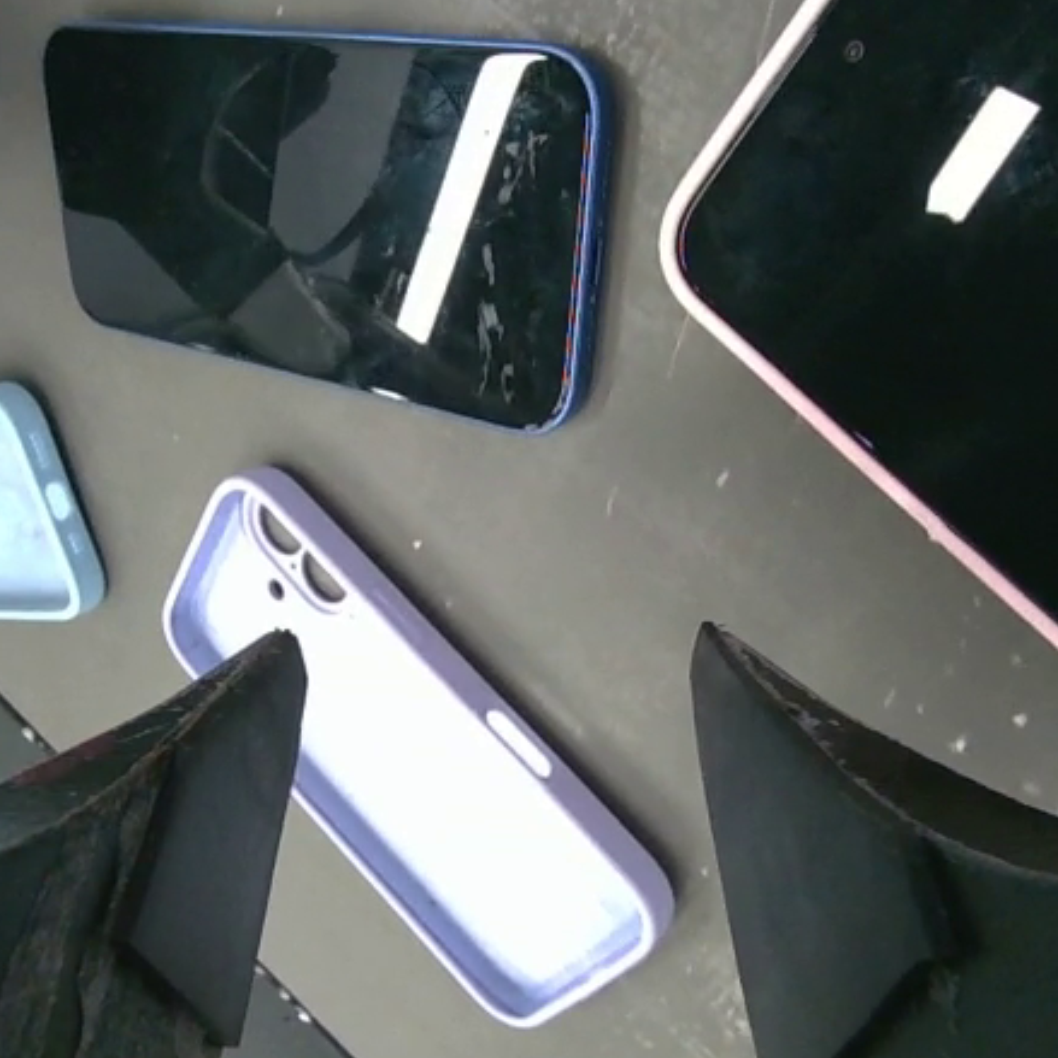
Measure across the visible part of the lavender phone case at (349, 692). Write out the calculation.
Real size: about 15.2 cm
Opposite edges: (200, 527), (609, 979)
Size in the image = sqrt((609 - 200)^2 + (979 - 527)^2) = 610 px
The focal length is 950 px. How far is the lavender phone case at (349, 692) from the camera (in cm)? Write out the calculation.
Distance from the camera = focal length * real size / size in the image = 950 * 15.2 / 610 = 23.7 cm
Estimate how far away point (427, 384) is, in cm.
19.6
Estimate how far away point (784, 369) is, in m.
0.15
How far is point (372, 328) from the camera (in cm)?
19.8
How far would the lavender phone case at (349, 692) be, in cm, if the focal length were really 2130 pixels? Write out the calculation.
Distance from the camera = focal length * real size / size in the image = 2130 * 15.2 / 610 = 53.1 cm
